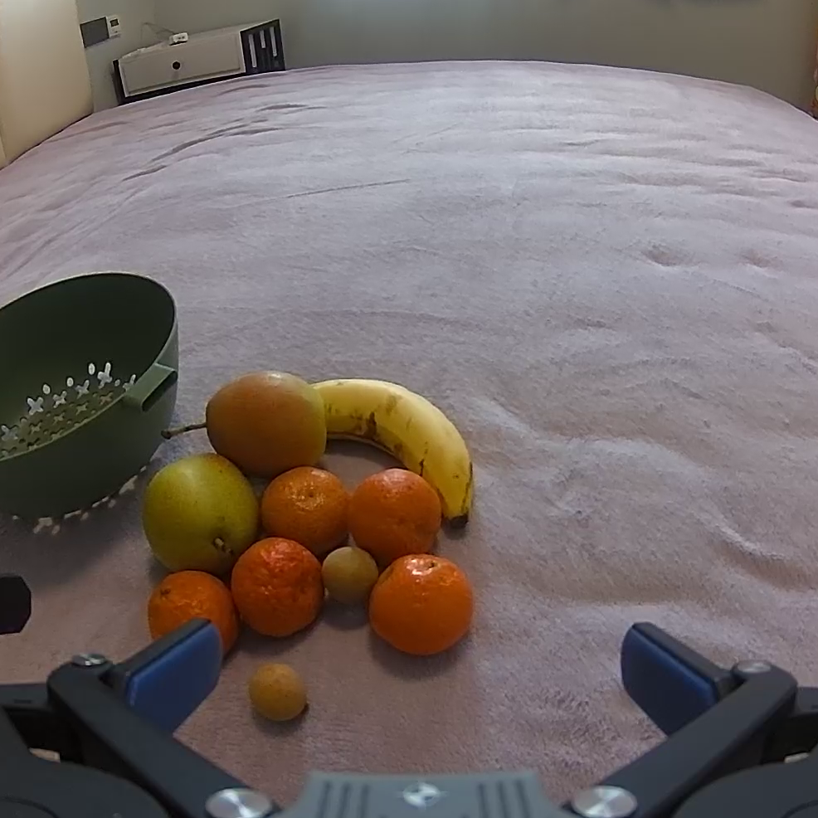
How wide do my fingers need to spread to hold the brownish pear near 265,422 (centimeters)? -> Looks like 6.5 cm.
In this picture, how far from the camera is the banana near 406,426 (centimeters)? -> Maybe 34.7 cm.
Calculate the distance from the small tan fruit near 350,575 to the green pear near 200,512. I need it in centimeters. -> They're about 8.0 cm apart.
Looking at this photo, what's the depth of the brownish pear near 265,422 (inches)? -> Roughly 12.5 in from the viewpoint.
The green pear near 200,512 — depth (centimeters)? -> 29.0 cm from the camera.
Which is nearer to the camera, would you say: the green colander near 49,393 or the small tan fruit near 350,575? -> It looks like the small tan fruit is nearer.
